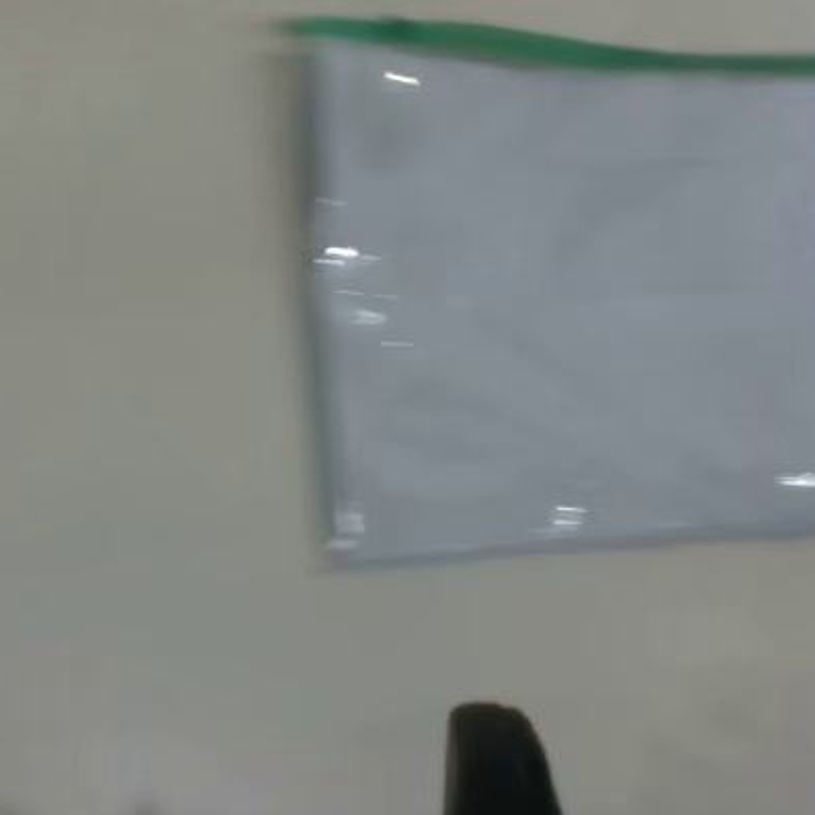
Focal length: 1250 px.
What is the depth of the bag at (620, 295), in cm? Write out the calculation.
Physical size ≈ 23.6 cm
Opposite edges: (602, 45), (639, 545)
Apparent size = sqrt((639 - 602)^2 + (545 - 45)^2) = 501 px
Depth = focal length * physical size / apparent size = 1250 * 23.6 / 501 = 58.9 cm
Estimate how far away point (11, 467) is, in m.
0.477
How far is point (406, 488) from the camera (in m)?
0.514
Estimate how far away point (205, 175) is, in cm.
52.7
